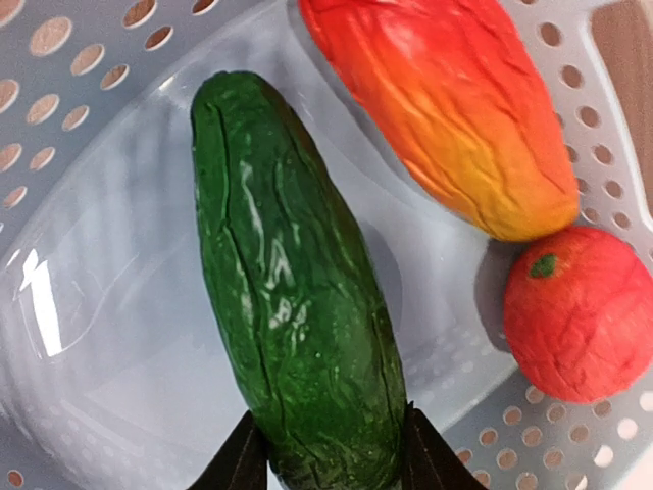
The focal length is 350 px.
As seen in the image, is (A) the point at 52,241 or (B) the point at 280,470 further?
(A) the point at 52,241

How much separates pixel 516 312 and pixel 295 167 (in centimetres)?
9.0

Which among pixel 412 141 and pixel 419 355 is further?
pixel 419 355

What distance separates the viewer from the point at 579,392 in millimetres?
92

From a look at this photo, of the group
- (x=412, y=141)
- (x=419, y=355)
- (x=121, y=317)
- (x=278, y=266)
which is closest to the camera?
(x=278, y=266)

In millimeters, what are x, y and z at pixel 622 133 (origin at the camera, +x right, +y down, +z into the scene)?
(90, -34, 77)

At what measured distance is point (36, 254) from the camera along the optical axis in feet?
0.295

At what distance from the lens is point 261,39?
0.093 meters

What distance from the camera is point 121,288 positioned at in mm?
101

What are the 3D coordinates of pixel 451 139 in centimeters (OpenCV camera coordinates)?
(2.8, -2.4, 7.5)

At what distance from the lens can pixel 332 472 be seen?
68mm

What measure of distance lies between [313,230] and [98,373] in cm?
10.9

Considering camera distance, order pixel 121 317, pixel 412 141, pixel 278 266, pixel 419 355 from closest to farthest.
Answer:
pixel 278 266
pixel 412 141
pixel 121 317
pixel 419 355

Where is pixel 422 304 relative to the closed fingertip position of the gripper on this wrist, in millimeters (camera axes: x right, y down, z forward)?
(33, -31, 37)

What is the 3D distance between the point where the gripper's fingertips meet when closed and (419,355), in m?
0.055

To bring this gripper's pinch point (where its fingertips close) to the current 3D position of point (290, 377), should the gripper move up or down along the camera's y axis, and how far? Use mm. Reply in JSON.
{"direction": "up", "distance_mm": 28}

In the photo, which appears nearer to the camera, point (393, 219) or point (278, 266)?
point (278, 266)

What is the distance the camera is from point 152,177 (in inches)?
3.78

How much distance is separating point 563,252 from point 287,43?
11.4 cm

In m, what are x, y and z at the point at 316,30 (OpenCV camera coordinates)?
(-0.004, -0.054, 0.077)

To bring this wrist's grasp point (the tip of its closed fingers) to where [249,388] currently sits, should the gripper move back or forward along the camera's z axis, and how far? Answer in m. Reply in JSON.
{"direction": "back", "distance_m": 0.024}

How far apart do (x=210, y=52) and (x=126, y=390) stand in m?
0.124

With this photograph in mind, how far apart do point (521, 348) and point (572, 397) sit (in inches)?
1.13

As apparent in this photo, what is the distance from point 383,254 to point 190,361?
79 mm

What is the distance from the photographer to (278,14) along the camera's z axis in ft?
0.300

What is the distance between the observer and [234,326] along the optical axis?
65 mm

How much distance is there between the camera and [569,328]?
88mm
